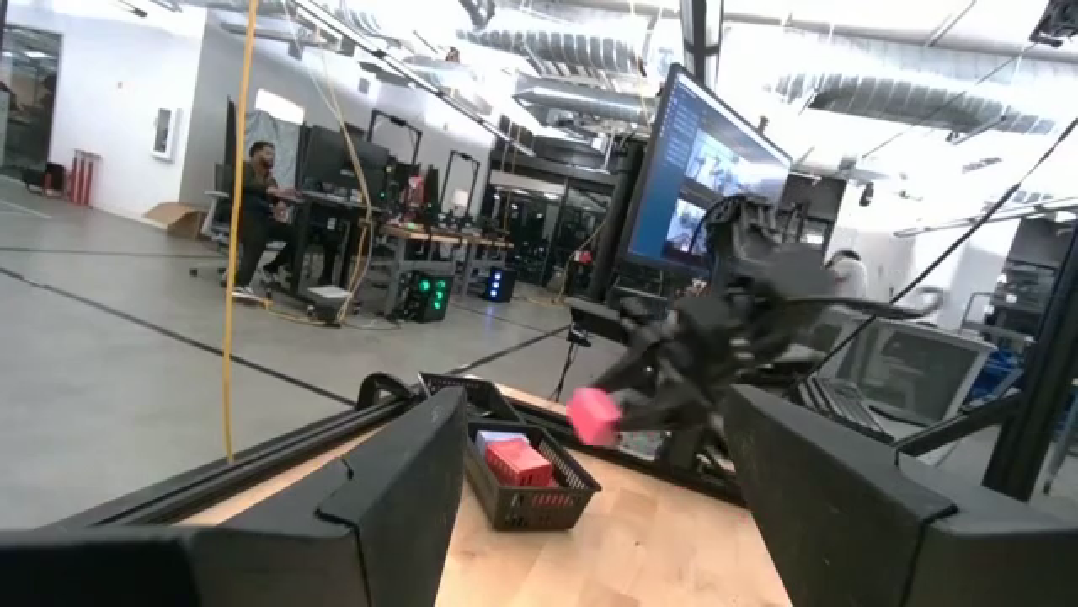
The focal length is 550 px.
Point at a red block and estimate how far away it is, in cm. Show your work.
Pixel: (522, 469)
Opposite edges: (485, 460), (551, 464)
Apparent size = sqrt((551 - 485)^2 + (464 - 460)^2) = 66 px
Actual size: about 6.7 cm
Depth = focal length * actual size / apparent size = 550 * 6.7 / 66 = 55.8 cm
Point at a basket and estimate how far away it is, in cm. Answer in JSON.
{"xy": [526, 508], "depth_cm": 51.2}
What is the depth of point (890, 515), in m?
0.062
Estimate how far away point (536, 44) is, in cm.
501.0
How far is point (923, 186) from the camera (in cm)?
522.8
